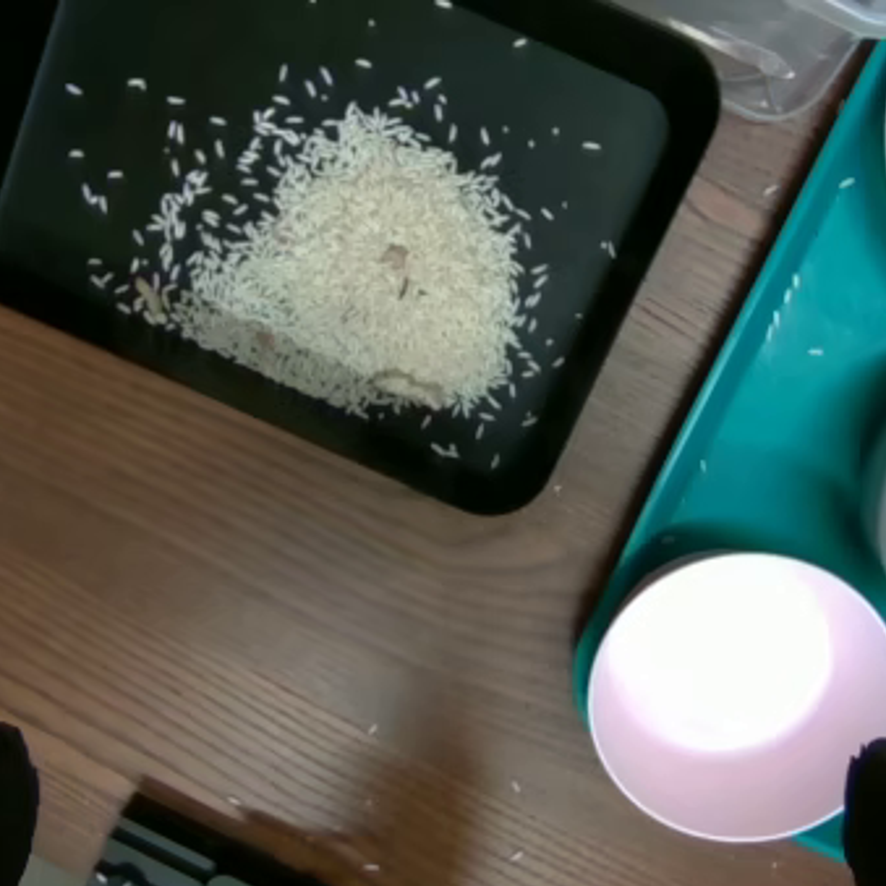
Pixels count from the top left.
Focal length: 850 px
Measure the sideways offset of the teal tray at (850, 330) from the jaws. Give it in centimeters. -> 16.3 centimeters right
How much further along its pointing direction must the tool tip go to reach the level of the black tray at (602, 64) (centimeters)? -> 29.2 centimeters
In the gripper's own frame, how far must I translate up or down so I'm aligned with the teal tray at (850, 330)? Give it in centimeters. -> 2.6 centimeters down
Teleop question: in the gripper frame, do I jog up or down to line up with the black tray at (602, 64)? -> up
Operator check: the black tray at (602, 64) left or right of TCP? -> right
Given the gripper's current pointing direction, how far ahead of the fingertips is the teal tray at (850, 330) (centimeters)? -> 26.0 centimeters
